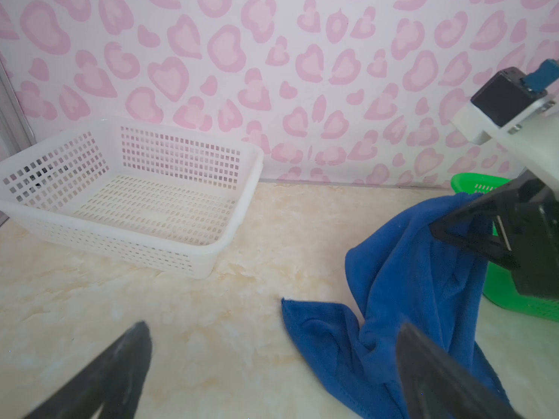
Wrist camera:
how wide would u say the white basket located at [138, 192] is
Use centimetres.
35 cm wide.
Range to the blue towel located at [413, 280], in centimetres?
I'd estimate 27 cm.
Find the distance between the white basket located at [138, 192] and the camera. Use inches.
I'd estimate 19 in.
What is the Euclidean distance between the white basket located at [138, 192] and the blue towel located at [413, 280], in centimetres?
That's roughly 48 cm.
